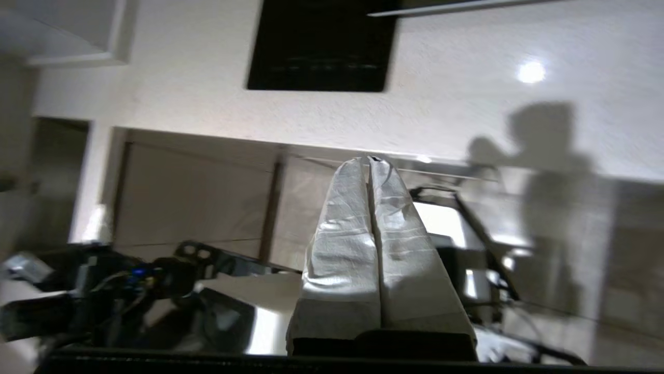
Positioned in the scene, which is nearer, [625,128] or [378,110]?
[625,128]

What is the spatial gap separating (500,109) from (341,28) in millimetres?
304

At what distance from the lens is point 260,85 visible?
2.186 ft

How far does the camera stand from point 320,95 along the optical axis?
59.6cm

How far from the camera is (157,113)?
836 millimetres

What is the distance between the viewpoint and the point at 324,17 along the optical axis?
23.59 inches

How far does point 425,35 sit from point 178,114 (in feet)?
1.941

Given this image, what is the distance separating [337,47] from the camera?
58.1 centimetres

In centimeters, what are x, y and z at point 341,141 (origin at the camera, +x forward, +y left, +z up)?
(56.8, -1.4, 7.9)

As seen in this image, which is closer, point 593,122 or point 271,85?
point 593,122

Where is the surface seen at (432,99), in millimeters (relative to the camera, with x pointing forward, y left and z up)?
(497, -150, 132)

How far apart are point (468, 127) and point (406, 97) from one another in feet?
0.347

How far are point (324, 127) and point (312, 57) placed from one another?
13.5 centimetres

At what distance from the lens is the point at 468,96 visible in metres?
0.472

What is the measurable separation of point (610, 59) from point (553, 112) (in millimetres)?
83

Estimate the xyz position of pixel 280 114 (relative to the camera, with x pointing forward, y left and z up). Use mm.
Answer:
(638, 101, 141)

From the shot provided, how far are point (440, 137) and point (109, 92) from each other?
0.965m

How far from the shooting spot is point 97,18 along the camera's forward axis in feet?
2.806

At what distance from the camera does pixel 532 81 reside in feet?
1.426

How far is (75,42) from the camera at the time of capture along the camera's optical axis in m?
0.825

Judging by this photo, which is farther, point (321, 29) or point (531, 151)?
point (321, 29)
